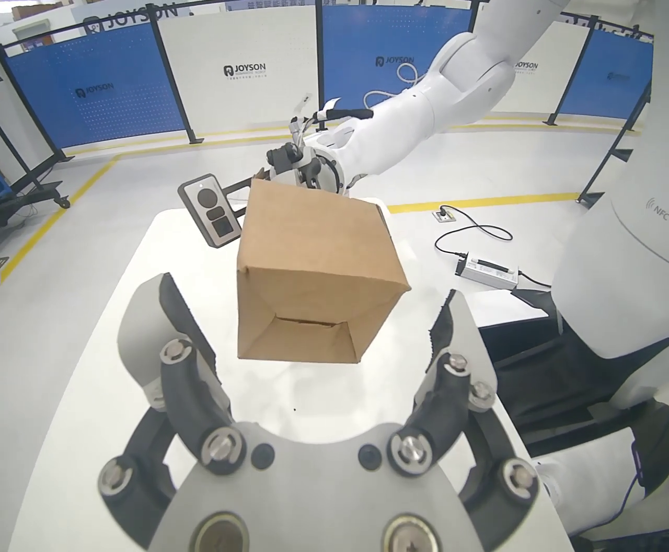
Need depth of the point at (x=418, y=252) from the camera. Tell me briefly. Depth: 142 centimetres.
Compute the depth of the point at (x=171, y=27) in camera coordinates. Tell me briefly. The camera is 194 centimetres from the point at (x=171, y=27).
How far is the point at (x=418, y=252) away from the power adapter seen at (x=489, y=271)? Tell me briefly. I'd say 37 centimetres.
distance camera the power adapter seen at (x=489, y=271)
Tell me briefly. Maybe 119 centimetres.
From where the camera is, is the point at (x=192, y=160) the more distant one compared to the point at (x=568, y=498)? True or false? True.
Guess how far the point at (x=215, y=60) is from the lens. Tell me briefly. About 216 centimetres from the camera.
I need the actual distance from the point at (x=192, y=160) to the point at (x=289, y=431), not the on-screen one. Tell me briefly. approx 271 centimetres
